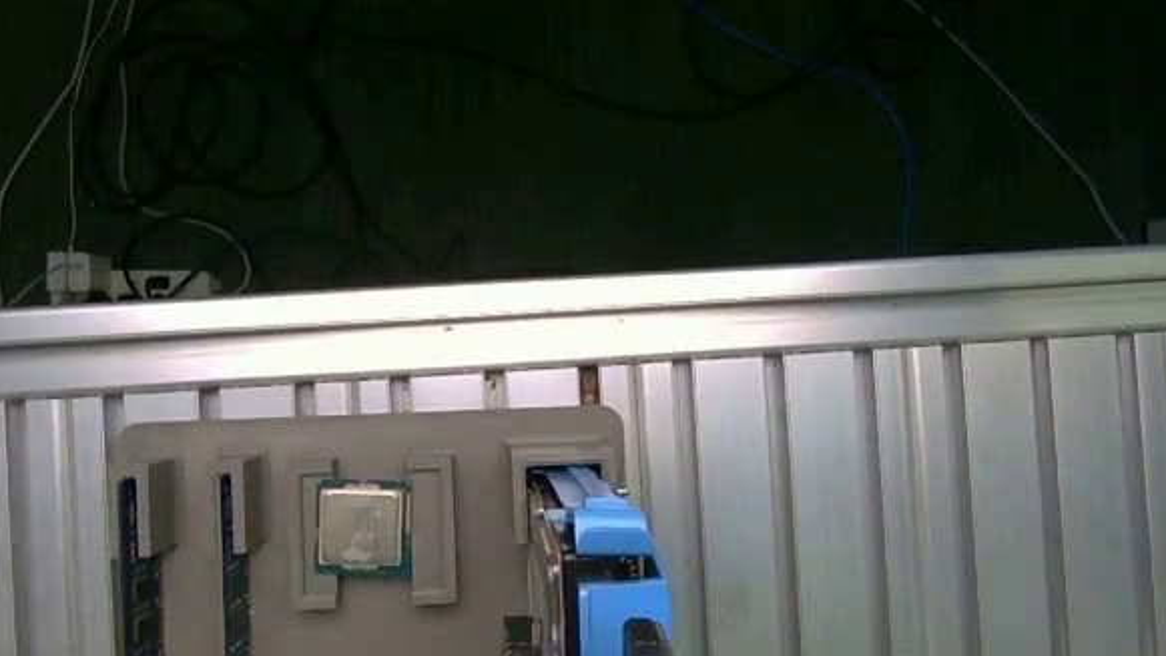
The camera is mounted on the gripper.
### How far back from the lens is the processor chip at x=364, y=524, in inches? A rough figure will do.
12 in

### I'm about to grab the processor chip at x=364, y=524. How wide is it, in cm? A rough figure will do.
4 cm

